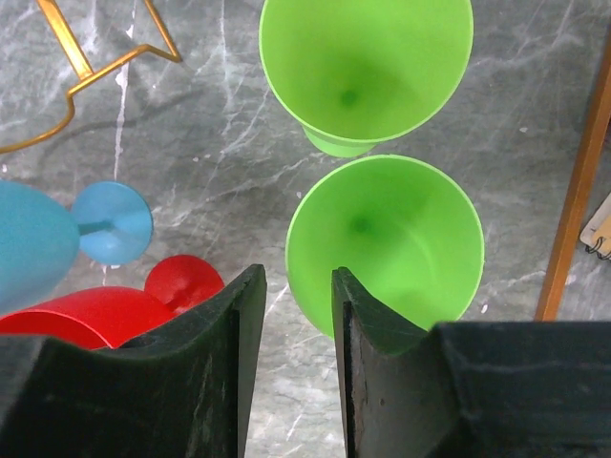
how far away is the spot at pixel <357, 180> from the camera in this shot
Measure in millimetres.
Around 181 millimetres.
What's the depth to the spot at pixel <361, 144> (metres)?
It's roughly 0.155 metres from the lens.
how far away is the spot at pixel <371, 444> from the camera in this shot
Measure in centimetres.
It's about 5.9 centimetres away.
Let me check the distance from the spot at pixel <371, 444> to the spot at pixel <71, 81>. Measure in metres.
About 0.370 metres.
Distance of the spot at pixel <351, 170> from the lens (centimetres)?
Estimated at 16.4 centimetres.
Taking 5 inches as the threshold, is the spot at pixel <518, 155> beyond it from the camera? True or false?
true
